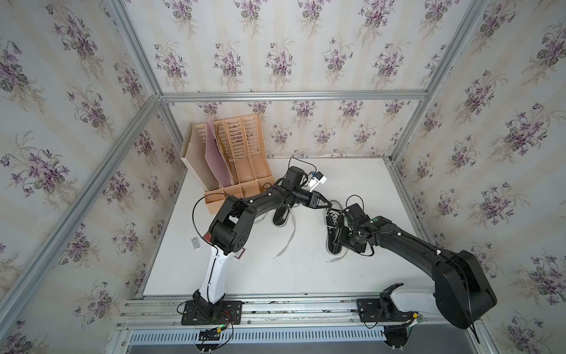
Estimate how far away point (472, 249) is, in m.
0.783
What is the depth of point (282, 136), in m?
1.171
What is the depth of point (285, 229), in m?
0.954
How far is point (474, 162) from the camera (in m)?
0.777
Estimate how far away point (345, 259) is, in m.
0.868
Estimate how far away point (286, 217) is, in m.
0.951
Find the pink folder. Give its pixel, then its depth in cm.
(217, 162), 96.2 cm
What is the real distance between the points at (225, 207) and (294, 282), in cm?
44.6
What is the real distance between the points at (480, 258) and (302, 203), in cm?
64.6
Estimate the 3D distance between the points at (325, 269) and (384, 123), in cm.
78.0
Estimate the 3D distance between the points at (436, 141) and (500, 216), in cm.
38.9
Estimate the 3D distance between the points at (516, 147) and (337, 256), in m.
0.670
